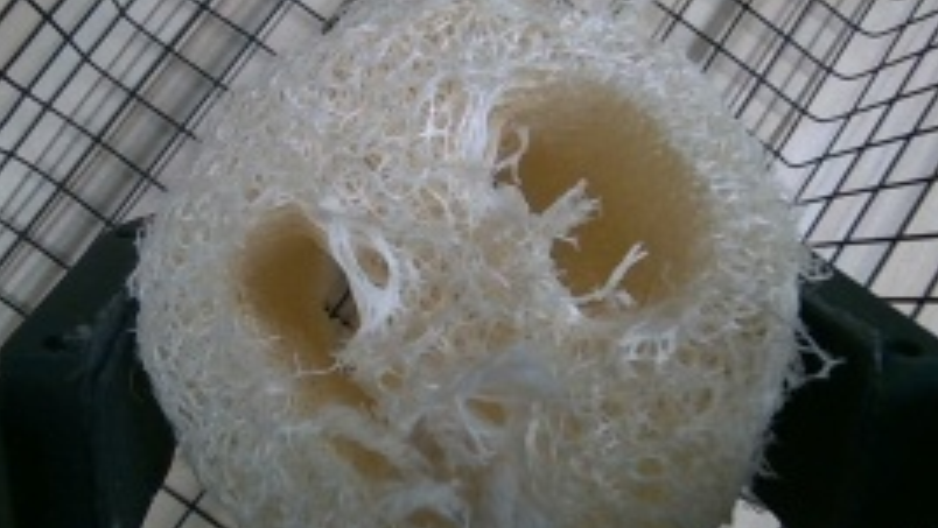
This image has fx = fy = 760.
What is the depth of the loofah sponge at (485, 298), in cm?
6.9
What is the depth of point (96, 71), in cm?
17.0
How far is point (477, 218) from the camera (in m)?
0.067
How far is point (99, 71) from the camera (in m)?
0.168
